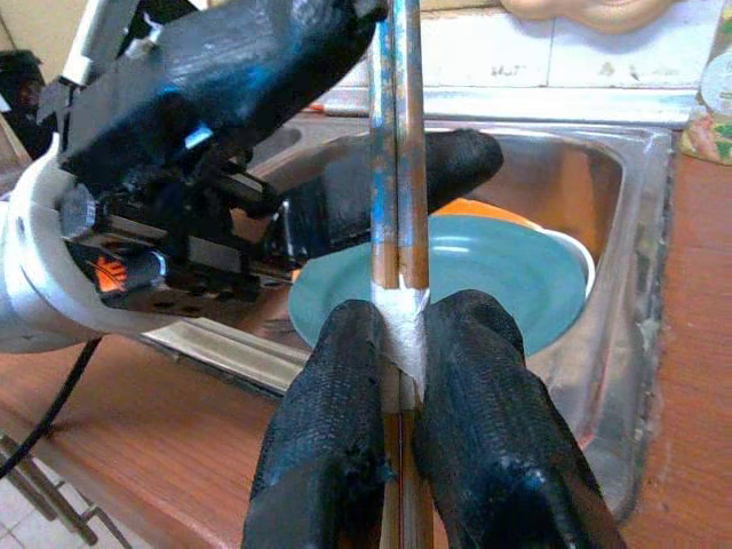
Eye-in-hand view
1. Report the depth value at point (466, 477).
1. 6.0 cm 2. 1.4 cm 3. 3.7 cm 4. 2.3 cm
1
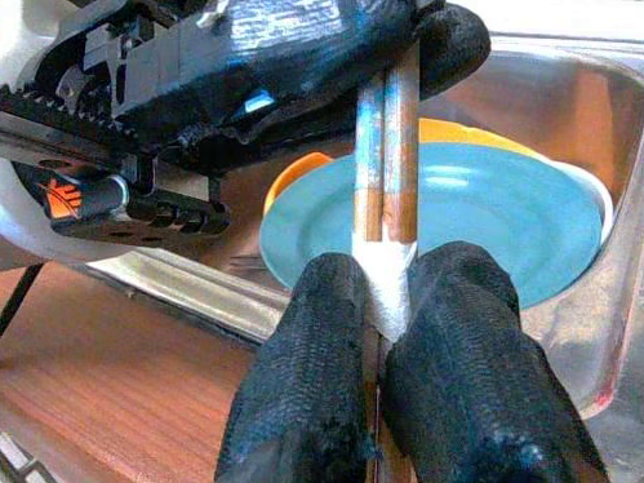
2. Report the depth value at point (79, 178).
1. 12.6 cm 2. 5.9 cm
1
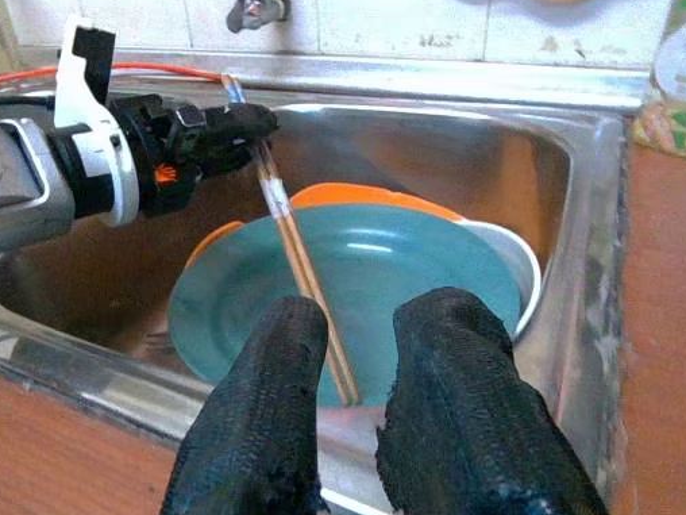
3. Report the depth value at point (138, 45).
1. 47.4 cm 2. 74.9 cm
2
